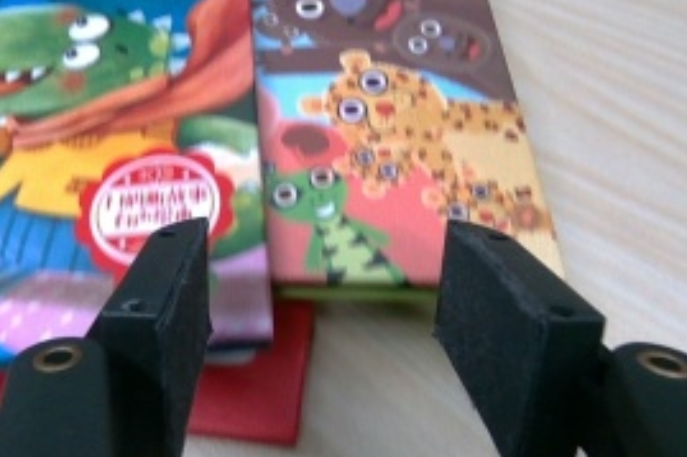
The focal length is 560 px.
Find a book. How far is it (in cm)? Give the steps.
Position in the image: (392, 126)
Endpoints: (262, 111), (514, 92)
Span in pixels = sqrt((514 - 262)^2 + (111 - 92)^2) = 253 px
Physical span: about 7.2 cm
Depth = focal length * physical span / span in pixels = 560 * 7.2 / 253 = 15.9 cm
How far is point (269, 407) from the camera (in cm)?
13.5
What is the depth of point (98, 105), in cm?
15.1
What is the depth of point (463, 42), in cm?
17.1
